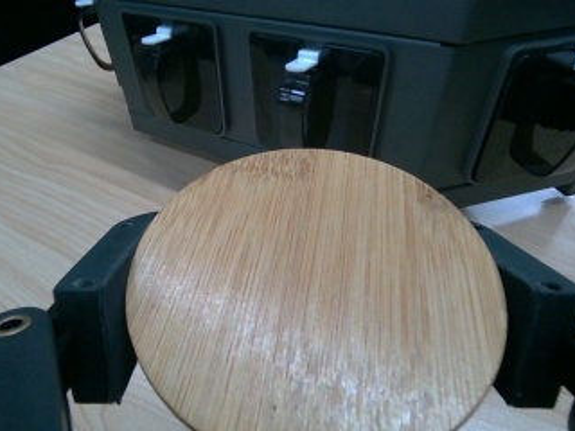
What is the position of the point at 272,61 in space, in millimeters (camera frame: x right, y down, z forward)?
(-9, -91, 230)

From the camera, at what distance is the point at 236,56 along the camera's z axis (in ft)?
0.801

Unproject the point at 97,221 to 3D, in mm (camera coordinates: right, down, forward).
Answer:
(-146, 5, 289)

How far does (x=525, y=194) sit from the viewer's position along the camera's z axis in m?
0.304

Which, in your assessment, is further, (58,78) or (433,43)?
(58,78)

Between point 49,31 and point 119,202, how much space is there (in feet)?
3.985

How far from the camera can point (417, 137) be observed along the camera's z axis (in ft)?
0.720

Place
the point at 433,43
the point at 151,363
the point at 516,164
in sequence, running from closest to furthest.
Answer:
1. the point at 151,363
2. the point at 433,43
3. the point at 516,164

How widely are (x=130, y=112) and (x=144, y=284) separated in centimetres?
30.3

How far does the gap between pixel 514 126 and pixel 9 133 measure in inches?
17.42

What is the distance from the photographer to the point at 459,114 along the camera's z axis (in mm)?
211

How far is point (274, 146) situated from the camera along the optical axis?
0.272 metres

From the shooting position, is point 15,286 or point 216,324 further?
point 15,286

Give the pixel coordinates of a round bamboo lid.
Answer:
(317, 291)

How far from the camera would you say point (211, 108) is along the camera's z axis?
10.97 inches

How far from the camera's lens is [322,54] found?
211mm

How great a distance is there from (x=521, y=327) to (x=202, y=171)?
0.288 metres

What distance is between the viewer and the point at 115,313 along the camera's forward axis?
0.226ft
